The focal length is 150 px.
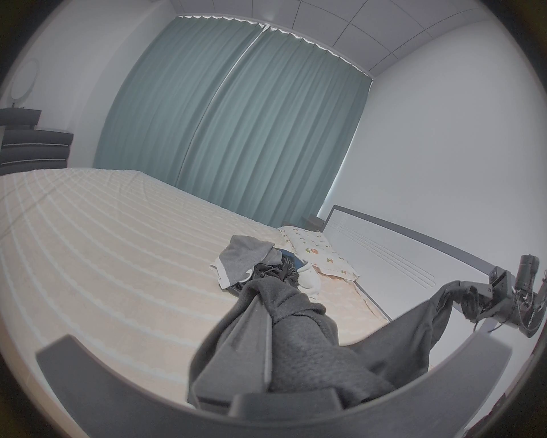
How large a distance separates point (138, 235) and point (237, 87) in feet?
5.96

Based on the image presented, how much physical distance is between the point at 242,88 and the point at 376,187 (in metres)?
1.73

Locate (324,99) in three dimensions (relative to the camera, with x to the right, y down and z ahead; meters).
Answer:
(0.638, -1.459, 1.456)

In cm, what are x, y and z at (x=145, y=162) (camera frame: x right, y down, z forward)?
(-156.4, -68.8, 140.7)

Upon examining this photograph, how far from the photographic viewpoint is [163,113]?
1288 millimetres

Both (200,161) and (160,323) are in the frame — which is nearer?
(160,323)

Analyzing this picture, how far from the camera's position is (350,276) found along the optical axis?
836 mm

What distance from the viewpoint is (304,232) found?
128.9 cm

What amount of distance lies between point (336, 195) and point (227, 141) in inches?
52.36

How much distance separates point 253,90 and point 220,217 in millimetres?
1501

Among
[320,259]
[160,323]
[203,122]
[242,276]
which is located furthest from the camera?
[203,122]

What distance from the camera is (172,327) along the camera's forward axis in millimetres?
222

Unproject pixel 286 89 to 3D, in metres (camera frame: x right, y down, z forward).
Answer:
(0.165, -1.510, 1.387)

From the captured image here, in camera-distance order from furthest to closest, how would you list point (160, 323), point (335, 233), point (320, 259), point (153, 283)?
point (335, 233) > point (320, 259) > point (153, 283) > point (160, 323)

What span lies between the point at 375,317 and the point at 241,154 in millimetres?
1762

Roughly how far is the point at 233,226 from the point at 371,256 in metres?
0.90

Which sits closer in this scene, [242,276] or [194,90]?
[242,276]

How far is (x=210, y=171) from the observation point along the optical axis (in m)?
1.54

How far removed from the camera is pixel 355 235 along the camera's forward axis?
1.00m

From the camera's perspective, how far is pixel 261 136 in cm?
150.6

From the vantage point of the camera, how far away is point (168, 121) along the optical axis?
4.354 feet

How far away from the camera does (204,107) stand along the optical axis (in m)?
1.34
